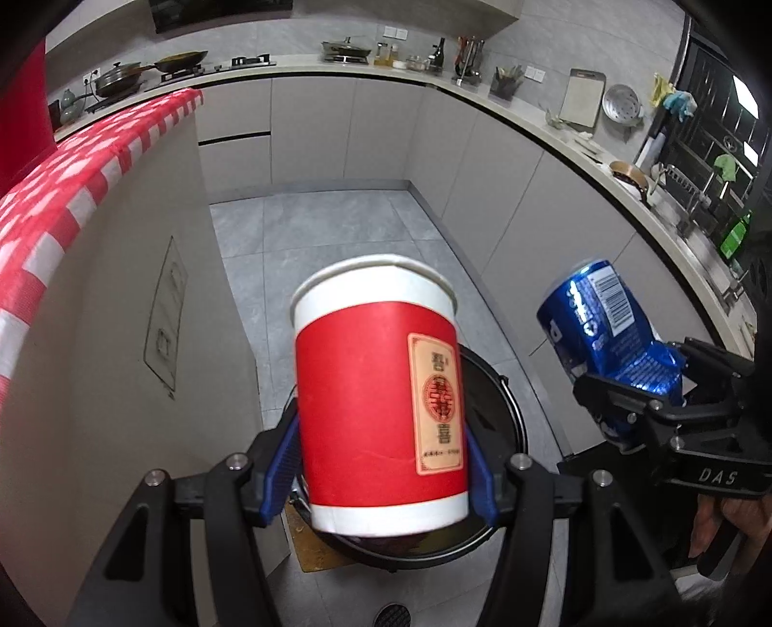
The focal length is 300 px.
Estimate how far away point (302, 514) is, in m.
0.20
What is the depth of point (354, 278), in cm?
8.8
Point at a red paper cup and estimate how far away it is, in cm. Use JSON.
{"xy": [376, 347], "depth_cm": 7.9}
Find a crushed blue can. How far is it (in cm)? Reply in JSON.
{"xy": [593, 320], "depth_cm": 12.6}
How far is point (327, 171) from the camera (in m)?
1.55
